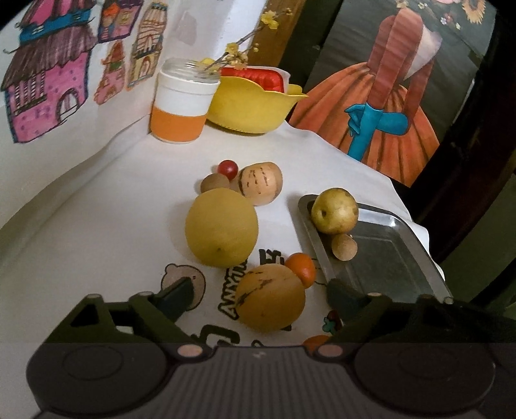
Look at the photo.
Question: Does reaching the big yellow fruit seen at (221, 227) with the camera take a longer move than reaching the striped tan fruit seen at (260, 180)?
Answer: No.

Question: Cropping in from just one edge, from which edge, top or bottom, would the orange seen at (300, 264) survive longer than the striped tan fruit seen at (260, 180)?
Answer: Top.

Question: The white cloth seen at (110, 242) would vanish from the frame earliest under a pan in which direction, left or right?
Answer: Right.

